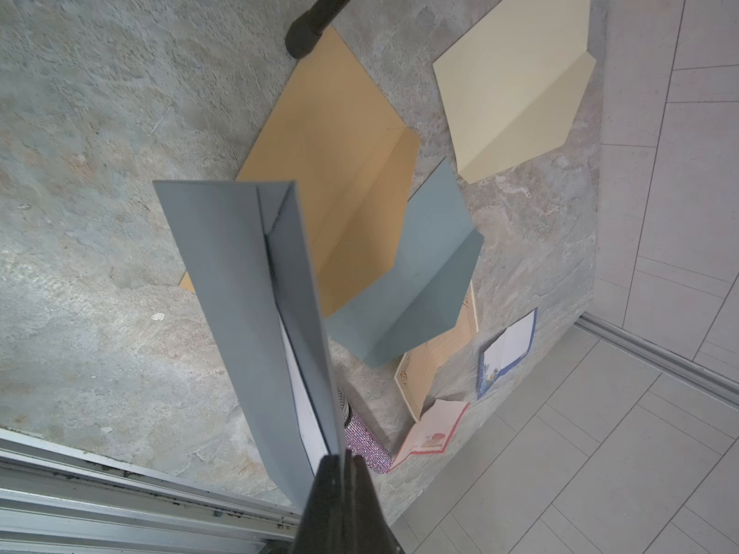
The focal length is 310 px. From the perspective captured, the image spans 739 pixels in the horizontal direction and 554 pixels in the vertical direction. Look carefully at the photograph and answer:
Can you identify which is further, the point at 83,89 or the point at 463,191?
the point at 463,191

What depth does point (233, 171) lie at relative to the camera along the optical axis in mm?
229

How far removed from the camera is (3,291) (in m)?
0.18

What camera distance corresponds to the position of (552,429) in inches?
28.11

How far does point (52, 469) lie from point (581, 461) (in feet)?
2.80

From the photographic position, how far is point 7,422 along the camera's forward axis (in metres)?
0.20

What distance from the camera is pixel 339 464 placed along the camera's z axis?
82 millimetres

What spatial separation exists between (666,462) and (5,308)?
3.124 feet

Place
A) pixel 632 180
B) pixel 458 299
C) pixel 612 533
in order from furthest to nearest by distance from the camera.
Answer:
pixel 612 533, pixel 632 180, pixel 458 299

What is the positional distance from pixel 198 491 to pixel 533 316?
62.3 cm

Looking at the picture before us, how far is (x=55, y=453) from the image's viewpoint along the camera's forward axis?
0.24 m

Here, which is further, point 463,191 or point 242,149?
point 463,191

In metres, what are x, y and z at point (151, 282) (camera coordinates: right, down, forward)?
(-0.168, 0.004, 0.225)

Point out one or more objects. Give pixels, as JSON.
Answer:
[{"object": "letter paper", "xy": [299, 398]}]

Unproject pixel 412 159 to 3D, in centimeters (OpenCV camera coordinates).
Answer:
(4.0, -10.8, 31.5)

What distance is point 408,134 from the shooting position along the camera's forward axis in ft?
0.99

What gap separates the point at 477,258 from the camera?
412mm
